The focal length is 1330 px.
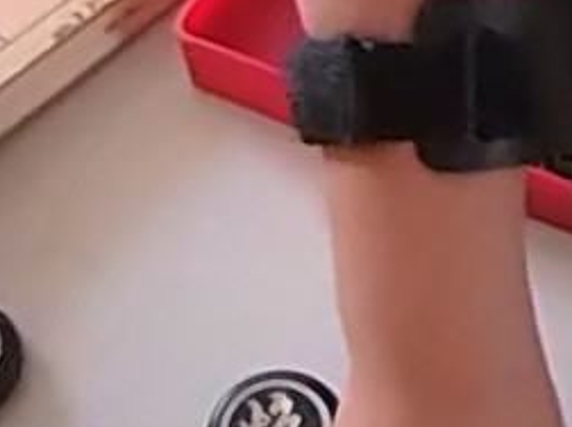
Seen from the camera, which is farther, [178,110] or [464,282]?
[178,110]

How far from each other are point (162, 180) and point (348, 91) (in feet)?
0.793

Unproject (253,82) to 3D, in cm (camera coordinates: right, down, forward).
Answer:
(-1.2, -4.9, 51.0)

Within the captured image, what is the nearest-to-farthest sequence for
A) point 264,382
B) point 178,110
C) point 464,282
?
1. point 464,282
2. point 264,382
3. point 178,110

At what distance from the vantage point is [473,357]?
0.923 feet

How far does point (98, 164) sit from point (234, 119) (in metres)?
0.054

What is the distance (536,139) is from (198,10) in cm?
23.8

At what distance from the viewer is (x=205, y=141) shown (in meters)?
0.508

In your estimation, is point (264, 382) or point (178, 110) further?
point (178, 110)

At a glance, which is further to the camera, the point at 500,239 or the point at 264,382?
the point at 264,382

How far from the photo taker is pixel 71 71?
51.4 centimetres

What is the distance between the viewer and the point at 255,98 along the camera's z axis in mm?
513

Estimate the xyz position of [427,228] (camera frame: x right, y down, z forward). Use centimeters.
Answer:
(3.0, 0.3, 27.9)

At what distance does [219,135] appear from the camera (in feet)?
1.670

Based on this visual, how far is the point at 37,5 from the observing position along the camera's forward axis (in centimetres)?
50.7

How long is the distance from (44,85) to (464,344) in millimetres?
272

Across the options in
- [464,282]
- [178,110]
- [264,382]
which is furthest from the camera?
[178,110]

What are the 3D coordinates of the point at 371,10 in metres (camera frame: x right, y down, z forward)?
(0.017, -0.041, 0.273)

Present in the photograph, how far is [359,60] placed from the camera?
27.0 cm

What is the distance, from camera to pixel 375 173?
0.282 meters

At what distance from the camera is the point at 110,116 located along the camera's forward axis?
20.43 inches

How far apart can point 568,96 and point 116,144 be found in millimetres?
255
